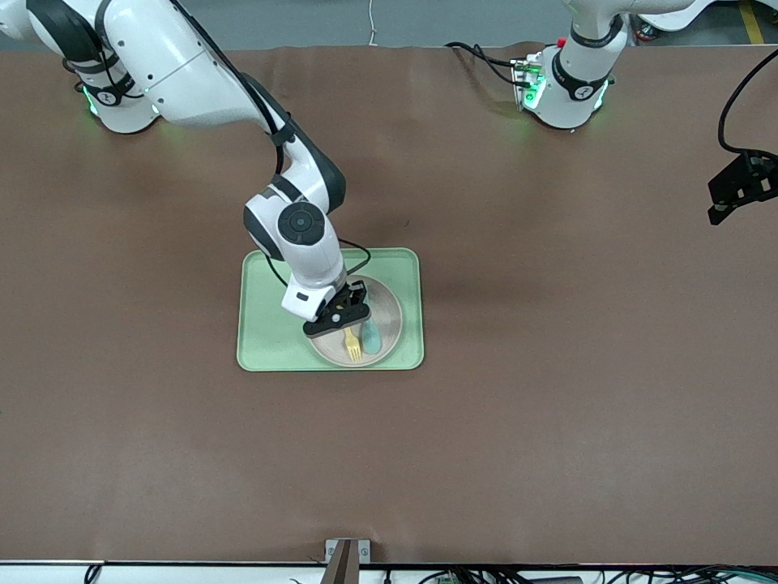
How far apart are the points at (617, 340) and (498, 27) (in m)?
1.916
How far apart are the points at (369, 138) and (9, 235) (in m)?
0.858
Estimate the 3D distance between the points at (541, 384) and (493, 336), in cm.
13.1
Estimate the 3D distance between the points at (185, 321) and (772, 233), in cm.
129.9
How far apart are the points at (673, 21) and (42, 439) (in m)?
2.775
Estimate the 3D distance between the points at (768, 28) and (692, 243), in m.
2.088
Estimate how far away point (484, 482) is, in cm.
100.6
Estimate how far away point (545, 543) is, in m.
0.968
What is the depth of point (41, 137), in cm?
130.8
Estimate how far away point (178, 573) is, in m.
0.972
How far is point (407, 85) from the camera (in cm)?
133.3
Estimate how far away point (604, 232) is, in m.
1.186
